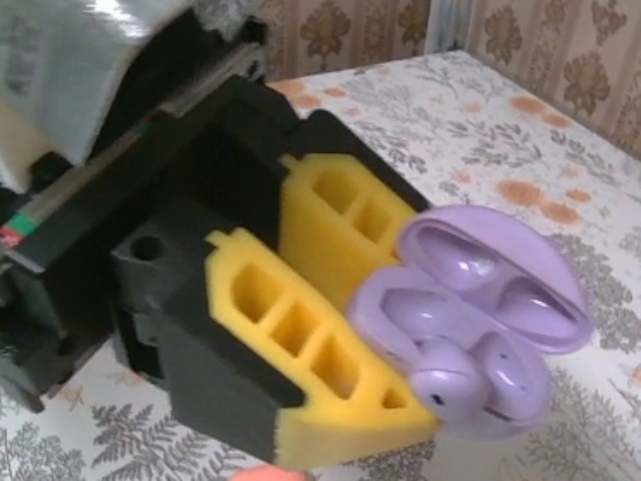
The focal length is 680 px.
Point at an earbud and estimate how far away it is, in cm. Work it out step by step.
Location: (448, 381)
Endpoints: (421, 350), (476, 413)
Apparent size = √((476 − 421)² + (413 − 350)²) = 84 px
True size ≈ 1.7 cm
Depth = focal length × true size ÷ apparent size = 680 × 1.7 ÷ 84 = 13.8 cm
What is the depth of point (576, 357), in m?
0.452
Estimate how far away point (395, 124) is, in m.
0.674
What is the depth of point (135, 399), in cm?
38.9
